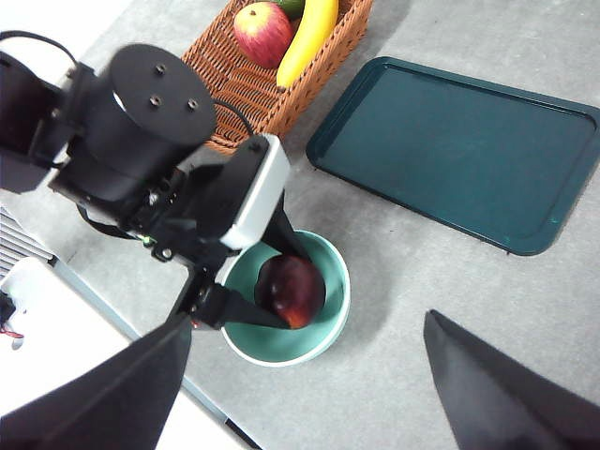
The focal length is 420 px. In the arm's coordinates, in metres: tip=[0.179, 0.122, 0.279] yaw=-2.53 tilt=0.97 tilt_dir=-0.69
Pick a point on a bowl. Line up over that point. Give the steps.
Bowl: pixel (333, 310)
Spot straight below the gripper: (424, 425)
Offset right in the image ≈ -0.060 m
Offset up in the image ≈ 0.086 m
Image right, in the arm's axes = (cos(yaw), sin(yaw)) = (cos(-2.53), sin(-2.53)) = (-0.819, -0.574)
Image up, in the arm's axes = (-sin(yaw), cos(yaw)) = (0.574, -0.819)
Move = offset right × image right + offset up × image up = -0.060 × (-0.819, -0.574) + 0.086 × (0.574, -0.819) = (0.099, -0.036) m
New position = tip + move = (0.179, 0.122) + (0.099, -0.036) = (0.278, 0.086) m
Distance to move = √(0.099² + (-0.036)²) = 0.105 m
Lined up to begin with (within 0.02 m)? 0.105 ≥ 0.02, so no
